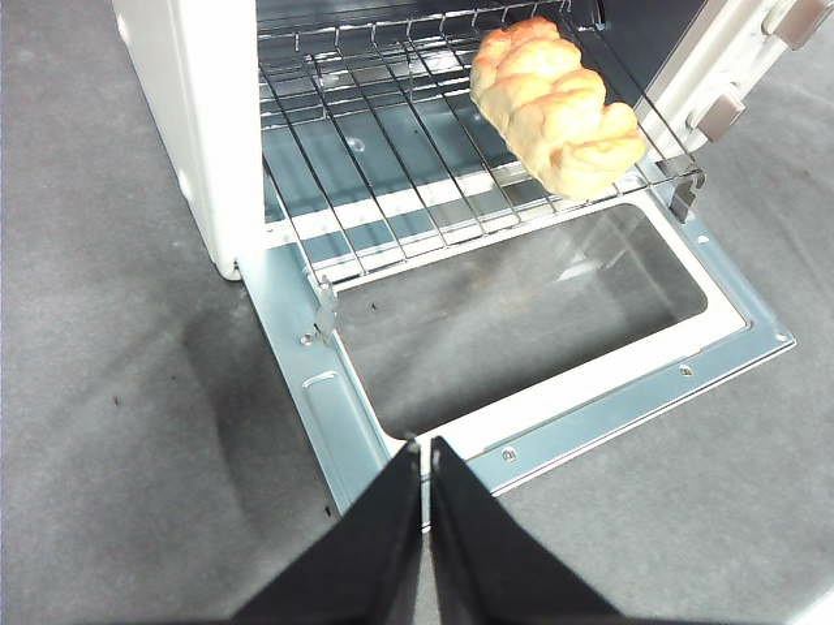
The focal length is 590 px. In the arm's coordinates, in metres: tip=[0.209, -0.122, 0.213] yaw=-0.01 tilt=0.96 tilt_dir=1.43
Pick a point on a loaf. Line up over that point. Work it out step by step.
Loaf: pixel (557, 106)
Going straight down, the gripper lands at: (356, 599)
Gap right in the image ≈ 0.079 m
Gap up in the image ≈ 0.214 m
Image right, in the arm's axes = (cos(yaw), sin(yaw)) = (cos(-0.01), sin(-0.01)) = (1.000, -0.010)
Image up, in the arm's axes = (-sin(yaw), cos(yaw)) = (0.010, 1.000)
Move = gap right × image right + gap up × image up = 0.079 × (1.000, -0.010) + 0.214 × (0.010, 1.000) = (0.081, 0.213) m
Goal = tip + move = (0.209, -0.122) + (0.081, 0.213) = (0.290, 0.091) m
Length of the move = √(0.081² + 0.213²) = 0.228 m
Lined up before the move (within 0.02 m)? 0.228 ≥ 0.02, so no
